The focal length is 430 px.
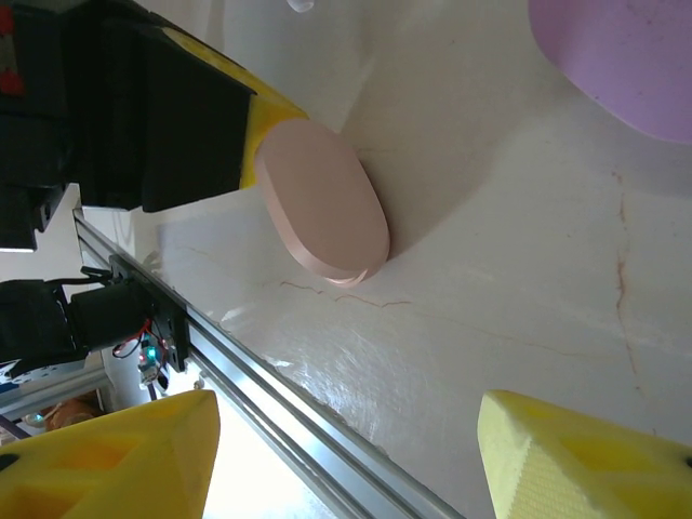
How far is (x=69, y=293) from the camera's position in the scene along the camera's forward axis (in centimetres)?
44.9

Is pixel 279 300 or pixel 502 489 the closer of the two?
pixel 502 489

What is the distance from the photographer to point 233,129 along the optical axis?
14.4 centimetres

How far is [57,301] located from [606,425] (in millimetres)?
443

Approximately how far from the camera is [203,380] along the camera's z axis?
379mm

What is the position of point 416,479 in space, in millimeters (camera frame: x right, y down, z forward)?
(34, 102, 195)

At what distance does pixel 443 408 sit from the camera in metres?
0.173

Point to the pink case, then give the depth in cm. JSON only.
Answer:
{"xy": [322, 203], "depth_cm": 14.0}

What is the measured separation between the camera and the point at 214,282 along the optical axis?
0.318 meters

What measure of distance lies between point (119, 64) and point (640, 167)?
0.149 m

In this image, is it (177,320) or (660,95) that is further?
(177,320)

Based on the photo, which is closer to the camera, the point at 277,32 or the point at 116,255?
the point at 277,32

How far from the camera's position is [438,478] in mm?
185

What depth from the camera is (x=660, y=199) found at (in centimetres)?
10.4

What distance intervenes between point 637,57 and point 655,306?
0.064 meters

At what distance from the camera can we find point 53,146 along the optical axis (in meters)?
0.112

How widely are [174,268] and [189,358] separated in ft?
0.295

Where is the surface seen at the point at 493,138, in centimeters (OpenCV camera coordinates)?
(4.7, -3.8, 13.2)
